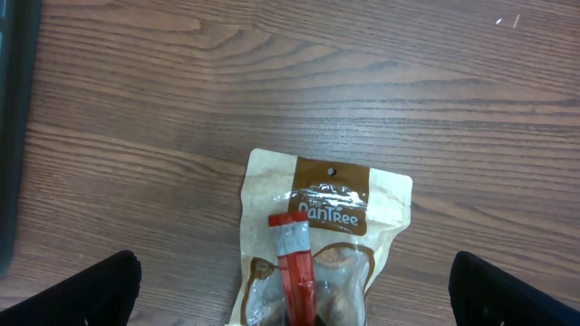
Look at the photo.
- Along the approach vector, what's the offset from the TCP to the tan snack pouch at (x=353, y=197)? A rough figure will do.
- 0.15 m.
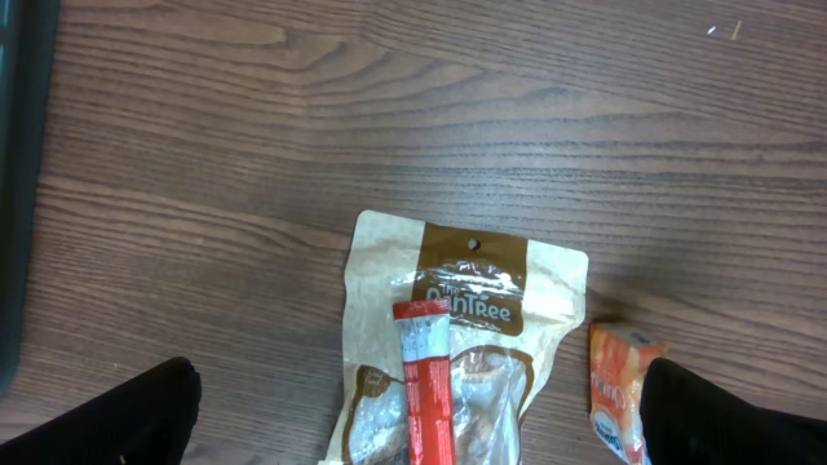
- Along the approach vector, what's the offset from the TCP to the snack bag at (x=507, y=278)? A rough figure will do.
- 0.16 m.
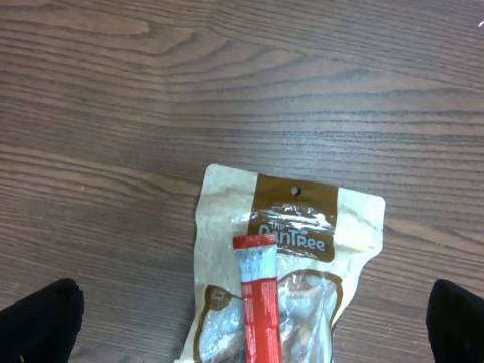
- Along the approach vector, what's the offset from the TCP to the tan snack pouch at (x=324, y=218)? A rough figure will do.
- 0.16 m.
